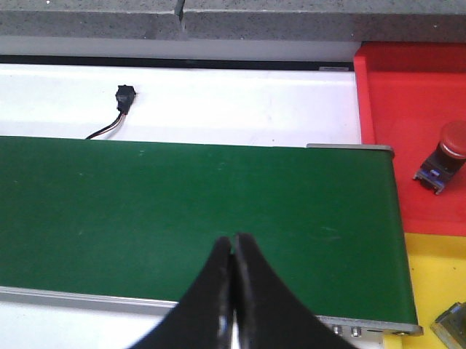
Prompt: Q: how far are the fingertips from the yellow tray seen at [437, 256]?
A) 63.0 centimetres
B) 281.5 centimetres
C) 29.8 centimetres
D) 133.1 centimetres
Response: C

Prompt: How far must the end effector move forward until its tips are level with the smooth green conveyor belt?
A) 18.2 centimetres
B) 30.6 centimetres
C) 51.5 centimetres
Response: A

Prompt: How far must I push the gripper forward so the fingertips line up with the red tray seen at [411, 83]?
A) 4.5 centimetres
B) 36.6 centimetres
C) 18.2 centimetres
D) 9.1 centimetres
Response: B

Prompt: I need to line up with the smooth green conveyor belt. How far sideways?
A) 11.5 centimetres left
B) 11.5 centimetres right
Response: A

